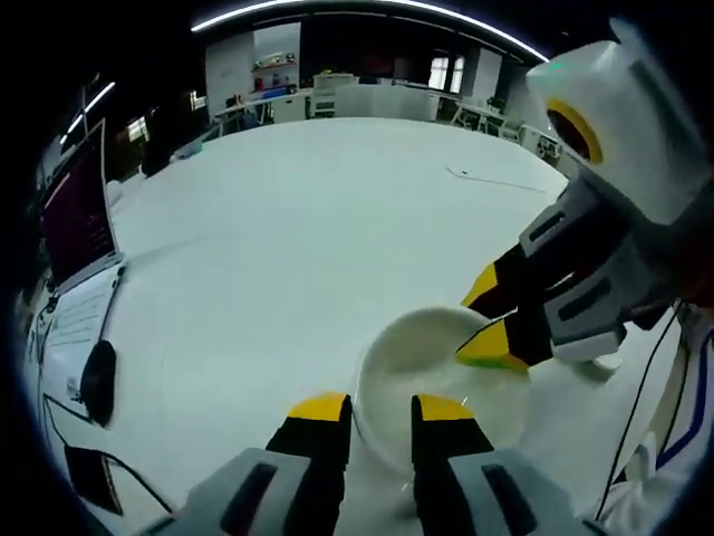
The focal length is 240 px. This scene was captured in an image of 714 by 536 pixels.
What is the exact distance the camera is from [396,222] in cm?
29.5

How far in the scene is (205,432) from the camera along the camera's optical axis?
0.124 metres

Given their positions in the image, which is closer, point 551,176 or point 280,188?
point 280,188

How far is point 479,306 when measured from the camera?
0.460 feet

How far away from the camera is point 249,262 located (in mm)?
236

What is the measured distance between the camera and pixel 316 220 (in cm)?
28.8

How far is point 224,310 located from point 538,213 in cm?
54.1

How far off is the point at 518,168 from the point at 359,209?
23.55 inches

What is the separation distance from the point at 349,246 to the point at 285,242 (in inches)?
3.05

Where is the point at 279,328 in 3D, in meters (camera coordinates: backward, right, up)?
(-0.191, -0.083, -0.034)

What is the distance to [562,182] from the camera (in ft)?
1.994

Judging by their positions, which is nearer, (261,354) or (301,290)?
(261,354)

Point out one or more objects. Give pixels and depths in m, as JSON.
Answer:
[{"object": "white cup", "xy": [442, 374], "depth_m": 0.134}, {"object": "white bench", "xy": [301, 223], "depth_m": 0.283}]

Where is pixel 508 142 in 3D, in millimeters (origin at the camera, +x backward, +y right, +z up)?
(-850, 652, 723)

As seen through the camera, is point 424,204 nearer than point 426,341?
No

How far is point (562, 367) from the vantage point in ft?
0.588

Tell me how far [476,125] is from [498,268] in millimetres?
4432

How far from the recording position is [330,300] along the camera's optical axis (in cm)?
21.3
